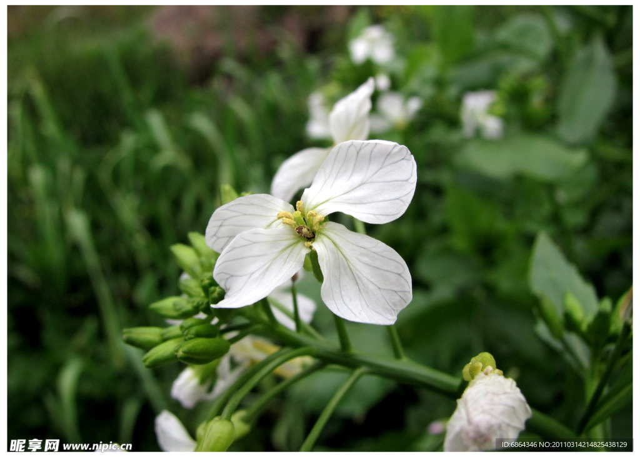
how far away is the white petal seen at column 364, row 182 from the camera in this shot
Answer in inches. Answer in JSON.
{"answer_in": 3.1}
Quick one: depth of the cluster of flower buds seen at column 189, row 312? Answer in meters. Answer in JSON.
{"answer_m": 0.089}
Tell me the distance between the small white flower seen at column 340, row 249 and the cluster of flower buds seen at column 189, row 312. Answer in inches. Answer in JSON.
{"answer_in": 1.0}
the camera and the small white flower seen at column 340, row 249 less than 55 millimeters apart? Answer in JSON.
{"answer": false}
